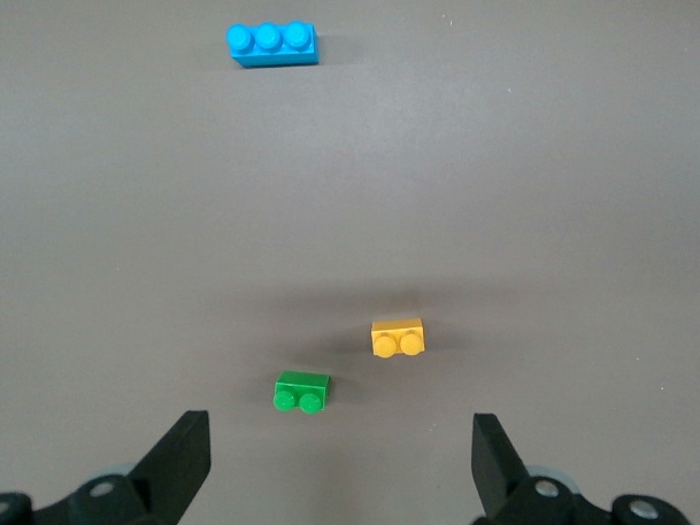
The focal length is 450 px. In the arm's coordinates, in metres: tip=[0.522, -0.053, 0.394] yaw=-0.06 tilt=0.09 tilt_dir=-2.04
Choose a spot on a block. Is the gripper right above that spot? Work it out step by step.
Block: at (267, 45)
Going straight down, the gripper lands at: (375, 248)
Offset right in the picture ~ -0.110 m
Offset up in the picture ~ 0.230 m
Picture right, in the arm's axes = (cos(yaw), sin(yaw)) = (cos(-0.06), sin(-0.06)) = (0.998, -0.060)
Picture up, in the arm's axes = (-sin(yaw), cos(yaw)) = (0.060, 0.998)
Move = offset right * picture right + offset up * picture up = -0.110 * (0.998, -0.060) + 0.230 * (0.060, 0.998) = (-0.096, 0.236) m
Goal = tip + move = (0.522, -0.053) + (-0.096, 0.236) = (0.426, 0.183) m
Distance to move = sqrt((-0.096)**2 + 0.236**2) = 0.255 m
Lined up (within 0.02 m)? 0.255 >= 0.02, so no
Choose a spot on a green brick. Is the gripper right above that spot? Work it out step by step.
Green brick: at (302, 390)
Going straight down, the gripper lands at: (375, 248)
Offset right in the picture ~ -0.088 m
Offset up in the picture ~ -0.160 m
Picture right, in the arm's axes = (cos(yaw), sin(yaw)) = (cos(-0.06), sin(-0.06)) = (0.998, -0.060)
Picture up, in the arm's axes = (-sin(yaw), cos(yaw)) = (0.060, 0.998)
Move = offset right * picture right + offset up * picture up = -0.088 * (0.998, -0.060) + (-0.160) * (0.060, 0.998) = (-0.097, -0.154) m
Goal = tip + move = (0.522, -0.053) + (-0.097, -0.154) = (0.425, -0.207) m
Distance to move = sqrt((-0.097)**2 + (-0.154)**2) = 0.182 m
Lined up (within 0.02 m)? 0.182 >= 0.02, so no
